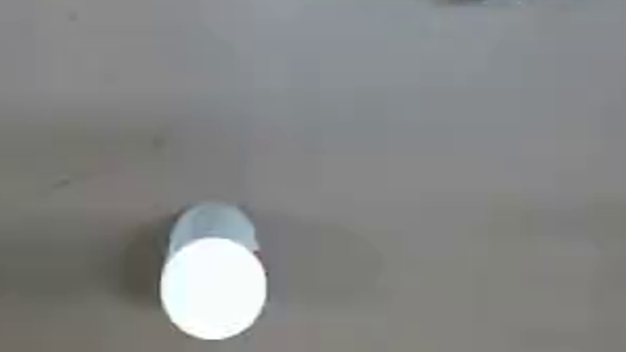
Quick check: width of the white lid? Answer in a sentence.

From the image, the width of the white lid is estimated at 5.4 centimeters.

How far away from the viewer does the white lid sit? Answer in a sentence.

The camera is separated from the white lid by 42.8 centimeters.

